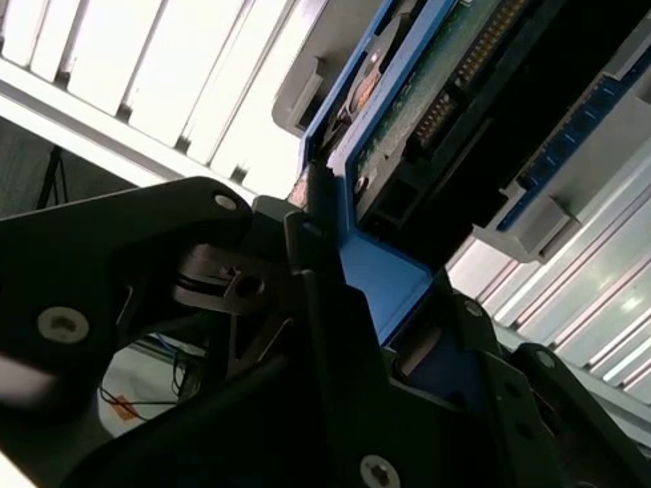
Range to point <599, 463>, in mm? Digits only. 96
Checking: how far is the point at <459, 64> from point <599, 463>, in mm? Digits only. 84
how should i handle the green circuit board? gently, by its edges
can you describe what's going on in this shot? a black gripper is close up against a blue part beside some electronics with a green circuit board. bright white ribbed panels sit behind it, and there's a darker area off to the left.
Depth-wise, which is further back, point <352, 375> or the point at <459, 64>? point at <459, 64>
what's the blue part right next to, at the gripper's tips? the green circuit board
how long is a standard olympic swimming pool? 50 metres
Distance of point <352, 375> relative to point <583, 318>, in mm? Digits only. 374
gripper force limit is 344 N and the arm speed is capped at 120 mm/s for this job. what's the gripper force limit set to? the gripper force limit is 344 N.
